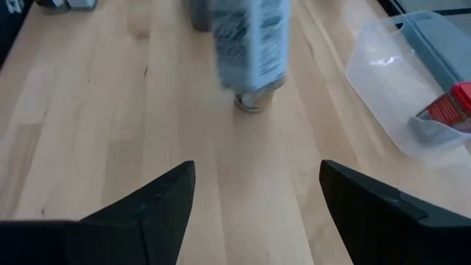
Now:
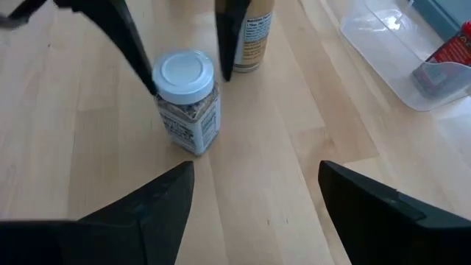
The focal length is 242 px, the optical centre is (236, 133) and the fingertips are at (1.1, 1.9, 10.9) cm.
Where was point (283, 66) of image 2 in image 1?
[289, 109]
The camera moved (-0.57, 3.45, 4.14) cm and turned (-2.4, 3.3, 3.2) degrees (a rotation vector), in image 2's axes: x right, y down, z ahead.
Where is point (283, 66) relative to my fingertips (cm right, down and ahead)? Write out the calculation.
Same point in image 1: (289, 109)
Lens distortion: small
With the camera's turn undone = (289, 109) rotated by (2.4, -3.3, -3.2) degrees = (273, 97)
Disparity in y = 97 - 66 = 31 px
Pixels from centre = 97 - 133 = -36 px
Depth = (focal length * move down - pixels from centre * move ahead) / disparity = (242 * 3.45 - (-36) * 4.14) / 31 = (834.9 - (-149.04)) / 31 = 983.94 / 31 = 31.7 cm
Right of the camera = (x - centre x) * depth / focal length = (283 - 236) * 31.7 / 242 = 6.2 cm
Down from the camera = (y - centre y) * depth / focal length = (66 - 133) * 31.7 / 242 = -8.8 cm
From the fingertips = (right, down, depth) - fingertips = (6.2, -8.8, 31.7) - (1.1, 1.9, 10.9) = (5.1, -10.7, 20.8) cm
Would closing now pinch that exact spot? no
